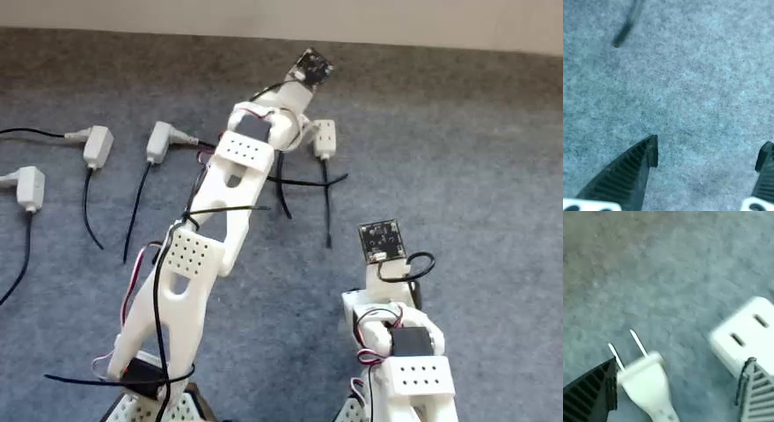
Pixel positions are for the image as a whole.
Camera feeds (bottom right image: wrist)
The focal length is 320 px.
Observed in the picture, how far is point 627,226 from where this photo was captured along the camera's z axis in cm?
18.5

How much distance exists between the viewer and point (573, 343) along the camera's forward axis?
0.549 feet

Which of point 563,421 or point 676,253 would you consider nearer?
point 563,421

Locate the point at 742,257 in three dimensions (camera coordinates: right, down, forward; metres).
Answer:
(0.036, -0.029, 0.166)

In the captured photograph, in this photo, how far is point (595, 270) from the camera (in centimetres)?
18.0

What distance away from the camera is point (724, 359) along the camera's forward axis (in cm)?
13.8

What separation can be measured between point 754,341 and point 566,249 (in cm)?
12.1

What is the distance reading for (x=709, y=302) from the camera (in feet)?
0.53

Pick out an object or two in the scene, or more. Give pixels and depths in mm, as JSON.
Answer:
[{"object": "two-prong plug", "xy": [651, 390], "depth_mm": 145}]

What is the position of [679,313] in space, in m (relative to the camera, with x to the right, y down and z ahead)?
(0.006, -0.002, 0.162)

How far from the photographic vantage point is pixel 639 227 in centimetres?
18.3

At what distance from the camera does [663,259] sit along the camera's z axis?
0.17 m

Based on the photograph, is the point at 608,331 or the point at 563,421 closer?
the point at 563,421

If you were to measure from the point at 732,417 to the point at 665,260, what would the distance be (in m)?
0.09

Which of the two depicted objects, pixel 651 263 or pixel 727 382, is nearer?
pixel 727 382

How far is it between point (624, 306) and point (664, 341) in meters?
0.03

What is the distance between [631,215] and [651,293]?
0.05 meters

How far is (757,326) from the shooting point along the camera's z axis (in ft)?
0.45
